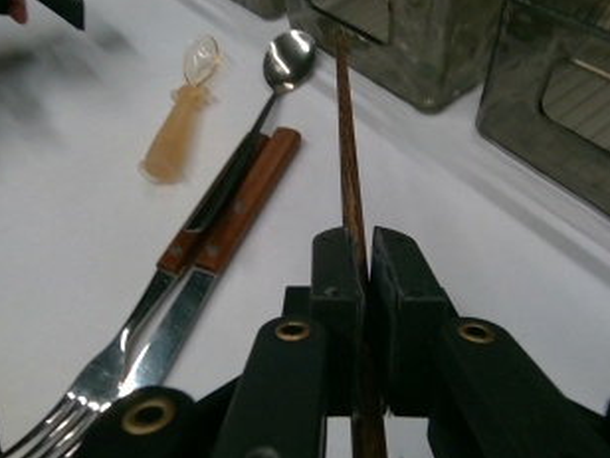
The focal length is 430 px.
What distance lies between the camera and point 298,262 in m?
0.21

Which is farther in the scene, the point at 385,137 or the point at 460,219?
the point at 385,137

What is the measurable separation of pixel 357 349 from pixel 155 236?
0.18 m

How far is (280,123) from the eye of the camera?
269 mm

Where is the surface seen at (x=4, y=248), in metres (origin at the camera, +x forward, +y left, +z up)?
(0.244, 0.168, -0.011)

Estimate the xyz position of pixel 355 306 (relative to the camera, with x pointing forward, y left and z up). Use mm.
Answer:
(73, -9, -13)

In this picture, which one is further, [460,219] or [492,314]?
[460,219]

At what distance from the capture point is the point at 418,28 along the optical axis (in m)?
0.22

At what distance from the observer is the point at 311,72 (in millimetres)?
294

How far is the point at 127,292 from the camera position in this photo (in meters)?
0.21

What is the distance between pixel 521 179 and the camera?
216mm

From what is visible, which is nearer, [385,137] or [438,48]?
[438,48]

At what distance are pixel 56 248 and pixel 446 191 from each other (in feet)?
0.69

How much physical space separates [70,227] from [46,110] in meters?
0.13

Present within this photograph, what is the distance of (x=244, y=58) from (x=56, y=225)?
172mm

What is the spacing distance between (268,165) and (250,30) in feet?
0.54

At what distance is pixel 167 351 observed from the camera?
0.19 meters

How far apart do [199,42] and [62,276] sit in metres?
0.19

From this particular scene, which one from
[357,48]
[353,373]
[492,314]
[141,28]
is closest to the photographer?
[353,373]

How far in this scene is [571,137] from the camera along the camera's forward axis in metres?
0.19

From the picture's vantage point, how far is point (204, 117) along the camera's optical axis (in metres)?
0.28

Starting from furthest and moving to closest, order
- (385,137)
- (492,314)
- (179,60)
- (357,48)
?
1. (179,60)
2. (357,48)
3. (385,137)
4. (492,314)

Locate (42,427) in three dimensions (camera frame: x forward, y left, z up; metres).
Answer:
(0.177, 0.107, -0.081)
